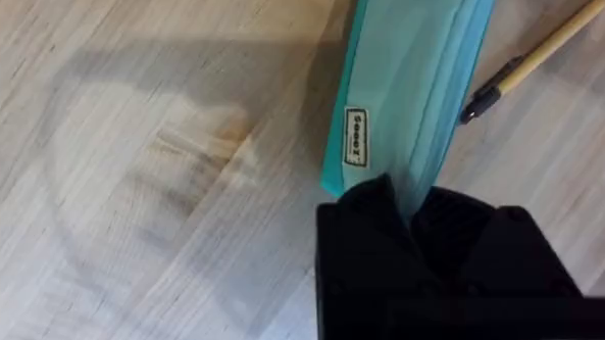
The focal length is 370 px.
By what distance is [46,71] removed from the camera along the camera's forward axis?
218 mm

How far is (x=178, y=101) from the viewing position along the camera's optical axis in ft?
0.768

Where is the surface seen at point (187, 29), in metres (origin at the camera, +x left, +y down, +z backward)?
(0.071, -0.086, -0.229)

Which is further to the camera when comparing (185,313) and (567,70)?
(567,70)

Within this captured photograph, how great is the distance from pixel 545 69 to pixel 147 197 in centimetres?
30.5

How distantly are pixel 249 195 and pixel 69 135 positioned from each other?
0.372ft

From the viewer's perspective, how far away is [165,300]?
250 mm

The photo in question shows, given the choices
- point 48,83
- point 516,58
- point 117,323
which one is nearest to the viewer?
point 48,83

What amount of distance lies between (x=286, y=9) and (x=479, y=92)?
0.152 metres

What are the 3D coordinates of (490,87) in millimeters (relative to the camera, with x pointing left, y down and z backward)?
(-138, -61, -271)

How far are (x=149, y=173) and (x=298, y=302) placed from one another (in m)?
0.137

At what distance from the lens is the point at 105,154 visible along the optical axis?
0.230 metres

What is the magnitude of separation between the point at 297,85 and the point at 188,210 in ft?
0.359

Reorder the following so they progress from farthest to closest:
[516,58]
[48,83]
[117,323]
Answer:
[516,58], [117,323], [48,83]

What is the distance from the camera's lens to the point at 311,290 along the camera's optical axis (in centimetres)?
27.1

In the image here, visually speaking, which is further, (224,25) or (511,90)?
(511,90)

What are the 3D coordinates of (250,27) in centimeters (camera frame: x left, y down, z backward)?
(3.3, -9.0, -23.6)

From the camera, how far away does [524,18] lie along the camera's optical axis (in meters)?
0.274

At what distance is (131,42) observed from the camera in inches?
8.82

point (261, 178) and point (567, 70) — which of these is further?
point (567, 70)

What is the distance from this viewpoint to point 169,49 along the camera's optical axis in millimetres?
229

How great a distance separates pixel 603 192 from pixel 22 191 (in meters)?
0.434

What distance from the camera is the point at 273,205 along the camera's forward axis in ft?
0.839
